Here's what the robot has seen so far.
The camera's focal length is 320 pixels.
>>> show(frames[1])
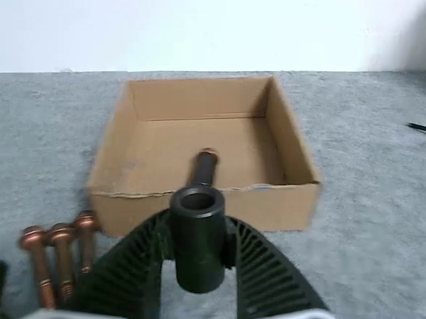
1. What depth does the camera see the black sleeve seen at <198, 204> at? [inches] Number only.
4.7
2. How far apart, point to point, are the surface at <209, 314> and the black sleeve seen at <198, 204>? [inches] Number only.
4.4
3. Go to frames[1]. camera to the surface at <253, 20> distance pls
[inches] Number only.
16.2
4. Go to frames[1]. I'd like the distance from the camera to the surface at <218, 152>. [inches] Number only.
12.5
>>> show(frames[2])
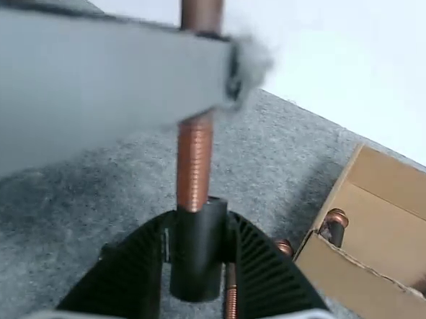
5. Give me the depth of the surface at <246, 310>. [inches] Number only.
3.1
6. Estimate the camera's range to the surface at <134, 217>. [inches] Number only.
10.4
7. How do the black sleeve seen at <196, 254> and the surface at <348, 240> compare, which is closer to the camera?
black sleeve seen at <196, 254>
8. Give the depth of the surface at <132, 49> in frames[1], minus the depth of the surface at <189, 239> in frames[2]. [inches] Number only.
12.7
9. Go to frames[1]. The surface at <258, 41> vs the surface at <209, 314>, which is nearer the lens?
surface at <209, 314>
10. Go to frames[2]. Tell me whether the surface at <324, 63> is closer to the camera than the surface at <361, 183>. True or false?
false
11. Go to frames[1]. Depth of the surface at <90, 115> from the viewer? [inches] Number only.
14.7
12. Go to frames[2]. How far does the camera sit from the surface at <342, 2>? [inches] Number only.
15.7
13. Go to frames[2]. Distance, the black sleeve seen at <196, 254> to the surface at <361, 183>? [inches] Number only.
11.4
